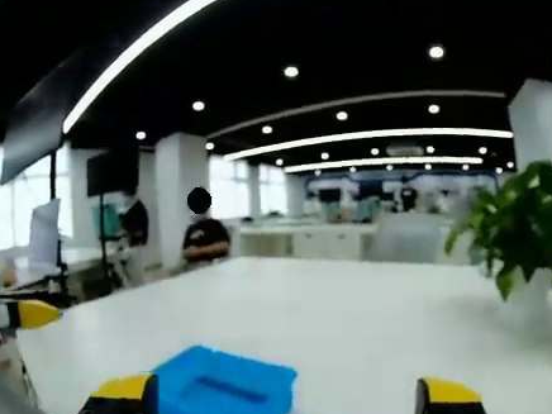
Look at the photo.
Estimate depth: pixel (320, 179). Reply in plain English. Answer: Around 502.8cm.
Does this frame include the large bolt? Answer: No
